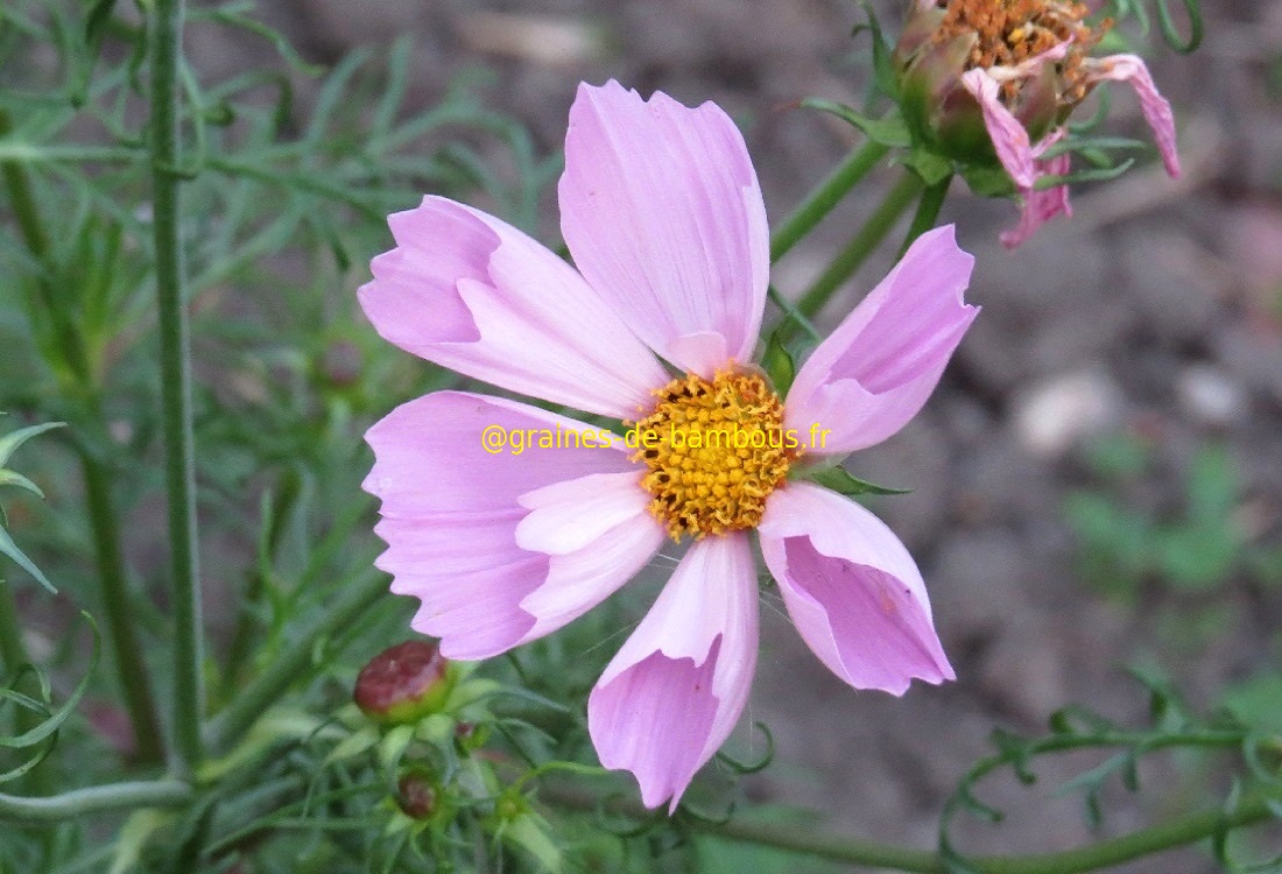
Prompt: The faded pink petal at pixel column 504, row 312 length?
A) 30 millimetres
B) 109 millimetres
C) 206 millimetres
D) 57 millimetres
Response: A

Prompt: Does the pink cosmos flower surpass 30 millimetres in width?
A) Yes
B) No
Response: A

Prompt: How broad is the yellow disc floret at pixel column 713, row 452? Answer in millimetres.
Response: 17 millimetres

